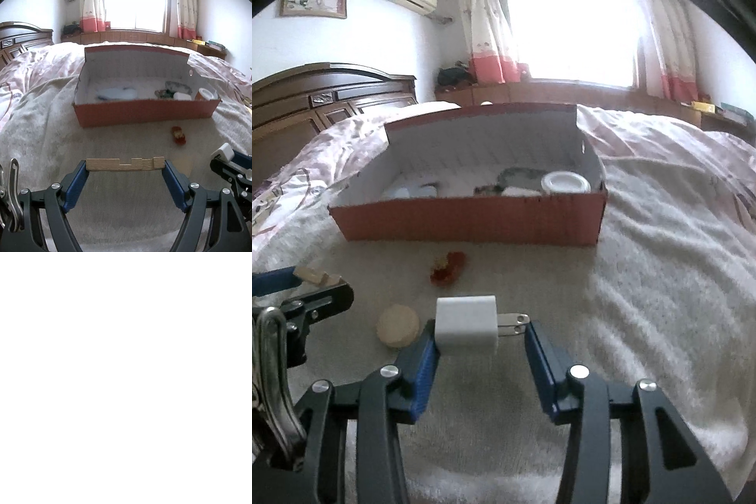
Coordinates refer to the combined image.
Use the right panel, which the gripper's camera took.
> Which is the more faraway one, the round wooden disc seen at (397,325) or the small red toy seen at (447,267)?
the small red toy
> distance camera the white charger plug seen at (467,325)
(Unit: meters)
0.10 meters
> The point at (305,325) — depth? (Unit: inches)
3 inches
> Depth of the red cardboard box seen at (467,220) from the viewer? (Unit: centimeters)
19 centimeters
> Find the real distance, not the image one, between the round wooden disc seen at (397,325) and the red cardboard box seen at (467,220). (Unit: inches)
4 inches
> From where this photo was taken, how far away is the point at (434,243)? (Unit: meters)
0.21 meters
